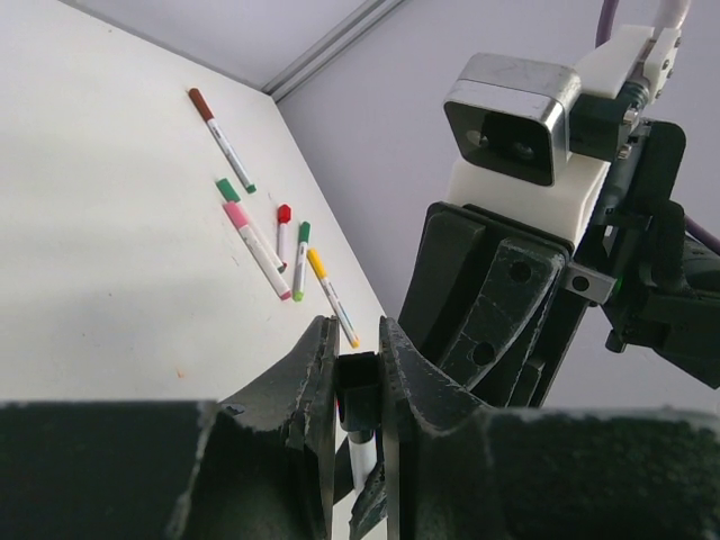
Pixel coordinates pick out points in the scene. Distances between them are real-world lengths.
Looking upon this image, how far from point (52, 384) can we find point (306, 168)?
1.736 ft

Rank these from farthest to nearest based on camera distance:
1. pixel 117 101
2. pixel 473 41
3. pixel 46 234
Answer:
1. pixel 473 41
2. pixel 117 101
3. pixel 46 234

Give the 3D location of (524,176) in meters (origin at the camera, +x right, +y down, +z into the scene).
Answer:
(0.064, -0.038, 0.171)

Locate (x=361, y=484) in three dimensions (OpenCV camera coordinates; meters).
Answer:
(0.000, 0.074, 0.155)

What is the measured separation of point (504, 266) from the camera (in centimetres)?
16.1

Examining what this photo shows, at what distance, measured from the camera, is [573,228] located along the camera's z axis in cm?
16.7

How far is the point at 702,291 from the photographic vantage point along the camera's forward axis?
0.702 ft

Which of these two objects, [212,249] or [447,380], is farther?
[212,249]

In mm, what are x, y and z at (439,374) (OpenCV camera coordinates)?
(17, 21, 94)

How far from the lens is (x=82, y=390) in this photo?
26.6 centimetres

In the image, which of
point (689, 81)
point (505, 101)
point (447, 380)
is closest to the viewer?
point (447, 380)

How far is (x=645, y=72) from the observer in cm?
15.2

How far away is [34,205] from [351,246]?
50.6 cm

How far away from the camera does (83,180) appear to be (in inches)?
13.34

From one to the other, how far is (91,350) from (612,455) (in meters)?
0.32

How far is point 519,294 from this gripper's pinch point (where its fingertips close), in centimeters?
5.9

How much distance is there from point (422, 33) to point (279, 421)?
2.426 feet

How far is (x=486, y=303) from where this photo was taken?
0.16 meters

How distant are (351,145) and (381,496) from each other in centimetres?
65.6

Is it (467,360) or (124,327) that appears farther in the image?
(124,327)

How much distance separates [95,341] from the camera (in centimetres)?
28.6

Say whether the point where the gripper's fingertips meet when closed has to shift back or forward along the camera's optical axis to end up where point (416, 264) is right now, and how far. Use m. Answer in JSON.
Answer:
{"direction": "forward", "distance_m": 0.032}

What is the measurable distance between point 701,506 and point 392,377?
0.07m

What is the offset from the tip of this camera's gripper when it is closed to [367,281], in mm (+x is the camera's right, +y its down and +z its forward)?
(11, -6, 559)

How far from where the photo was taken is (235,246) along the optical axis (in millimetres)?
461

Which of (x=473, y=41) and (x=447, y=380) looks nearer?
(x=447, y=380)

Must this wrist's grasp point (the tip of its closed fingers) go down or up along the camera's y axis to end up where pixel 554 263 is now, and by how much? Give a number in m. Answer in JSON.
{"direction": "up", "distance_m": 0.022}
